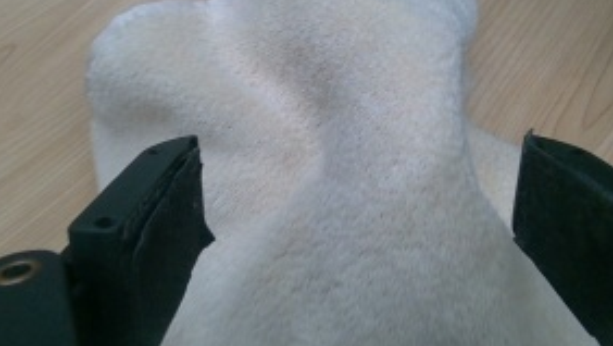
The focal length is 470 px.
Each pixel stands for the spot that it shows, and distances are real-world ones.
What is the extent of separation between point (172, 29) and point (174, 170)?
0.107m

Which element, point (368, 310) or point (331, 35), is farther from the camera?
point (331, 35)

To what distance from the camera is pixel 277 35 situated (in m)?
0.165

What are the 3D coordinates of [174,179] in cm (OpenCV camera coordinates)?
(-2.4, 0.1, 8.6)

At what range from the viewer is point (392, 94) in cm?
13.4

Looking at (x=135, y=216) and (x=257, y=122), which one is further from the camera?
(x=257, y=122)

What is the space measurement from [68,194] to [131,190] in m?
0.173

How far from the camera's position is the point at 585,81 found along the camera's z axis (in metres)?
0.252

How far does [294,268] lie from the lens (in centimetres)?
13.4

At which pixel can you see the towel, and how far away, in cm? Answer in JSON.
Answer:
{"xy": [340, 75], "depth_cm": 14.6}

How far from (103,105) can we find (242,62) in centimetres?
5.8

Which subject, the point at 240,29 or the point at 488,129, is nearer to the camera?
the point at 240,29

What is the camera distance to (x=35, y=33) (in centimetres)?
26.9

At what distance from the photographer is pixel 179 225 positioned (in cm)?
8.9

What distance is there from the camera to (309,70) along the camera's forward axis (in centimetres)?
15.4

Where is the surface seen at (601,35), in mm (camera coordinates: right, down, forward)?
(170, -79, 265)

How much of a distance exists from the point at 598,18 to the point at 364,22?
20.1 centimetres

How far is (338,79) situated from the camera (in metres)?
0.146
